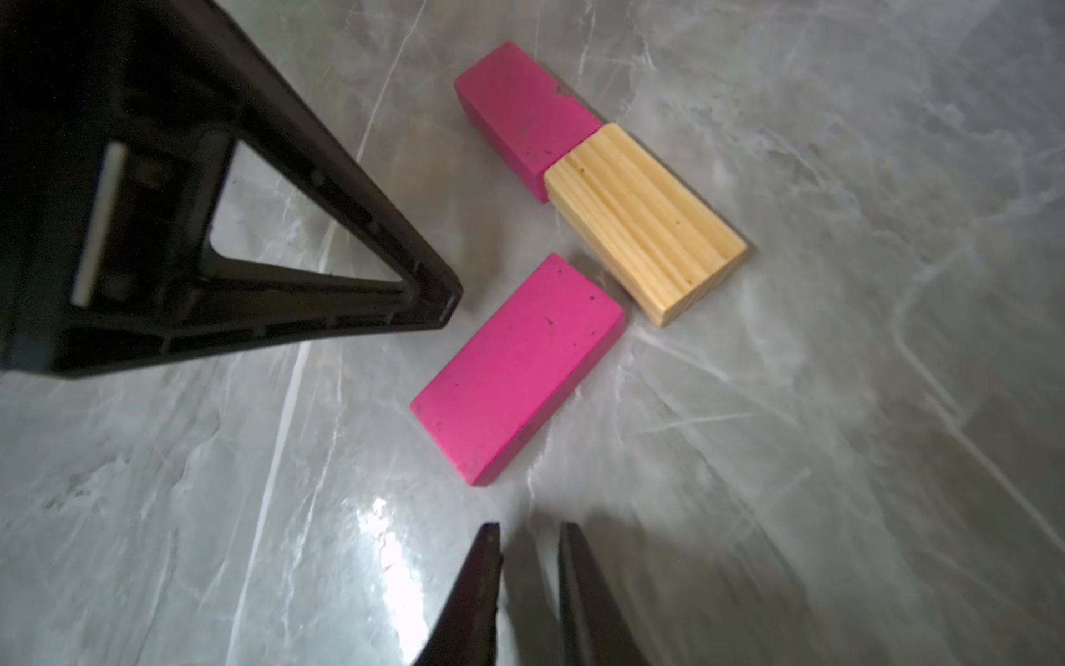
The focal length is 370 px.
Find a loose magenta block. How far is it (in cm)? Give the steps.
Pixel: (518, 367)
Edge pixels: (443, 452), (593, 283)
Span in the image = sqrt((593 - 443)^2 + (452 - 283)^2) = 226 px
Actual span ≈ 5.9 cm
Depth = focal length * actual span / span in the image = 370 * 5.9 / 226 = 9.7 cm
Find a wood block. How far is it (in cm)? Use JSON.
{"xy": [645, 225], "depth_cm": 10.9}
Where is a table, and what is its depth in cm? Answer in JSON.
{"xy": [834, 461], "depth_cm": 9.3}
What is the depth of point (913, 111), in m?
0.118
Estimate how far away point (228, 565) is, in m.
0.118
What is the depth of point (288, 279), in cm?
9.9
